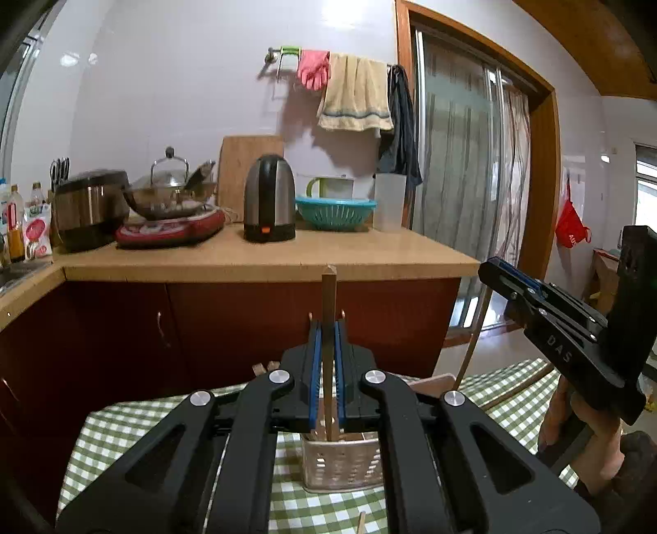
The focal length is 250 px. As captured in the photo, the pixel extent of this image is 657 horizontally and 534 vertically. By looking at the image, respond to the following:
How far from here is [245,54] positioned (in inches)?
30.28

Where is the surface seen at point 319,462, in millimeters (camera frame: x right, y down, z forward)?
(-8, 195, 195)

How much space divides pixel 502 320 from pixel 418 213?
133.5cm

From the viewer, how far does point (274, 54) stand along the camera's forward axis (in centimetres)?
76.1

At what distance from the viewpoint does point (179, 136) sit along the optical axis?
2.730ft

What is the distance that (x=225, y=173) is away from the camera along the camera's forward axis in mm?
894

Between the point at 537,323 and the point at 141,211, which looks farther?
the point at 141,211

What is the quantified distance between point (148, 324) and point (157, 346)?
0.215 ft

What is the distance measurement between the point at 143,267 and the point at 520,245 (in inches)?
95.78

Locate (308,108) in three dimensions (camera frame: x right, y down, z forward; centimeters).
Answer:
(-8.4, -65.3, 91.2)

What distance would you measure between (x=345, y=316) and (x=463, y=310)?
1.394m

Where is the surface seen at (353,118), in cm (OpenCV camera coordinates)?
(9.8, -57.6, 87.1)

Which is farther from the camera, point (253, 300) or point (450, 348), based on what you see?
point (450, 348)

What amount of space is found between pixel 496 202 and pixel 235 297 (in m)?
1.626

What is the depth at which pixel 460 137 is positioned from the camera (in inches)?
52.35

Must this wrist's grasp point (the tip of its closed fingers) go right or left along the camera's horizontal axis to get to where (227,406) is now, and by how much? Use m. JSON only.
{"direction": "left", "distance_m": 0.030}

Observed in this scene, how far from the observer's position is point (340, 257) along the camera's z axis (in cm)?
56.4

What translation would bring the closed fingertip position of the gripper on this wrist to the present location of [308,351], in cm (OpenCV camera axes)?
(-0.8, -0.1, -3.6)

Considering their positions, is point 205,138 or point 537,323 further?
point 205,138

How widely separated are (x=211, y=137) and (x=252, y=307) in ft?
2.533

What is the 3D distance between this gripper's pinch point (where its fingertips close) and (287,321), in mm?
445

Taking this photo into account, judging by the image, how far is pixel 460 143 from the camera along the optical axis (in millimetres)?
1340

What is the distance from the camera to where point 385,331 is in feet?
2.036

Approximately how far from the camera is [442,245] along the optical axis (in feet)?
2.475

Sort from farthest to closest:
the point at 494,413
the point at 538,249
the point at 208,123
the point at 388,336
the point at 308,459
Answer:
the point at 538,249
the point at 208,123
the point at 388,336
the point at 494,413
the point at 308,459

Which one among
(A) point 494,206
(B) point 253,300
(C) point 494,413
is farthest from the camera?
(A) point 494,206

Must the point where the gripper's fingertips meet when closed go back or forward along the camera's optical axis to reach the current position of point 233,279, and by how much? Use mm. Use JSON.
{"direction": "forward", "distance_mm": 354}
